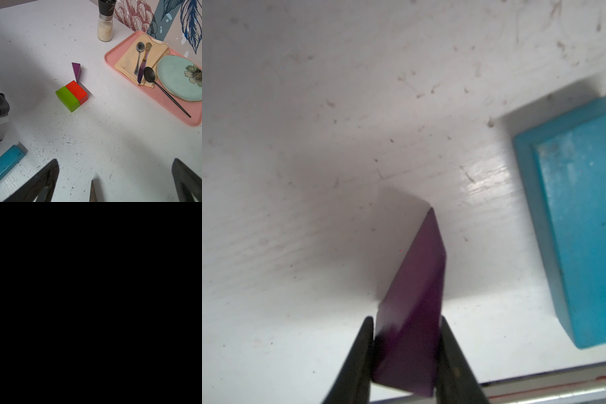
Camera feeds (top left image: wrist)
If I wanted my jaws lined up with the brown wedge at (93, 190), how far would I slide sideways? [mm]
Probably 45 millimetres left.
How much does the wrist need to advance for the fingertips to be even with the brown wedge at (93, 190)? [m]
About 0.060 metres along the axis.
